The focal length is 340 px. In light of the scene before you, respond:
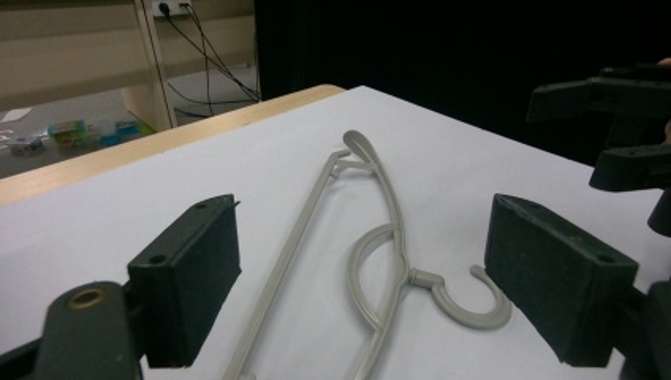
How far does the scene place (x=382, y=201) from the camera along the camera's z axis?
387mm

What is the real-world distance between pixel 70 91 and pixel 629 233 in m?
1.680

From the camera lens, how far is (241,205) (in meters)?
0.366

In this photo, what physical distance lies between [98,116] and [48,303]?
197.9cm

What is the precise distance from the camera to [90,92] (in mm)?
1355

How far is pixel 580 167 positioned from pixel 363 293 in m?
0.393

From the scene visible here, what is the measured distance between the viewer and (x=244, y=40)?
68.34 inches

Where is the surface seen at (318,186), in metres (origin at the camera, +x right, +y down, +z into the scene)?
(-0.019, -0.005, 0.396)

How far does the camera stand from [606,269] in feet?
0.210

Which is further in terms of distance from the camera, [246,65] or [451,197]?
[246,65]

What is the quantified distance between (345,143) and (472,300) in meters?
0.262

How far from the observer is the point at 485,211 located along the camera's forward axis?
0.383 meters

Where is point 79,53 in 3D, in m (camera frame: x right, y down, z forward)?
(-0.951, -0.510, 1.266)

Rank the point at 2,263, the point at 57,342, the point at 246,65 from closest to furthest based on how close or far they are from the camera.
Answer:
the point at 57,342
the point at 2,263
the point at 246,65

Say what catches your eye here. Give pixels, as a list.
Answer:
- hanger (371, 262)

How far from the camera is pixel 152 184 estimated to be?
383 mm

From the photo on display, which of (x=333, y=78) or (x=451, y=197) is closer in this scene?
(x=451, y=197)

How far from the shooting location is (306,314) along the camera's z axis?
0.874 ft
